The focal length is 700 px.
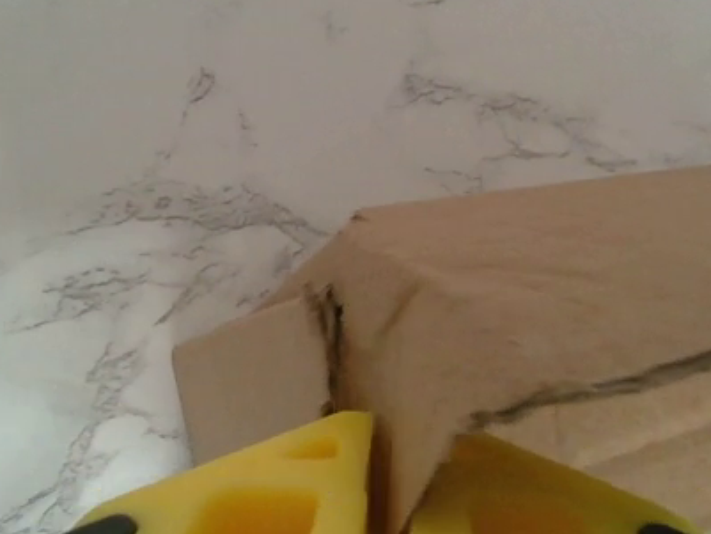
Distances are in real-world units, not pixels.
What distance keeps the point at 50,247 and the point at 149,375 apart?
0.053 metres

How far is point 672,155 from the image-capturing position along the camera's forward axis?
33.4cm

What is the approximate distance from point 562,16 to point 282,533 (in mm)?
298

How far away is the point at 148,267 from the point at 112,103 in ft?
0.187

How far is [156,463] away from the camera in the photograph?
237 mm

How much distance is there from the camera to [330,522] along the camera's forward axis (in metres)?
0.066

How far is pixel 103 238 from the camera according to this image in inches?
9.22

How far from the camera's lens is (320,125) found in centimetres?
26.5

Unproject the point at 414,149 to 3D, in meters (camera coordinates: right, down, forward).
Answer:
(0.024, -0.048, 0.280)

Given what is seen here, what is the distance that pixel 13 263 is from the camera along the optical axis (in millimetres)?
224

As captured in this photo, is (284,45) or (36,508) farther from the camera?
(284,45)

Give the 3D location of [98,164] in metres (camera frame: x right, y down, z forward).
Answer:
(-0.086, -0.035, 0.234)

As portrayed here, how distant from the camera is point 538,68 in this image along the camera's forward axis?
1.004 feet

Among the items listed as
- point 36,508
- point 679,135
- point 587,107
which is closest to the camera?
point 36,508

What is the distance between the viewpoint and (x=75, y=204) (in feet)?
0.759

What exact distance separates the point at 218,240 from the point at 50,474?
9.2 cm

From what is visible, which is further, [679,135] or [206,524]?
[679,135]

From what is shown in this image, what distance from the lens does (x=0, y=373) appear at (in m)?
0.221

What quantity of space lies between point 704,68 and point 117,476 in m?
0.331

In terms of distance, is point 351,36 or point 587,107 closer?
point 351,36

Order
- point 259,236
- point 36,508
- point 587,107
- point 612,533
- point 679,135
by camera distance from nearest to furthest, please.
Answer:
point 612,533, point 36,508, point 259,236, point 587,107, point 679,135

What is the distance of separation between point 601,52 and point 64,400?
0.272m

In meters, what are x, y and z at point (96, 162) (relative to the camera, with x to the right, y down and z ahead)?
(-0.087, -0.035, 0.234)
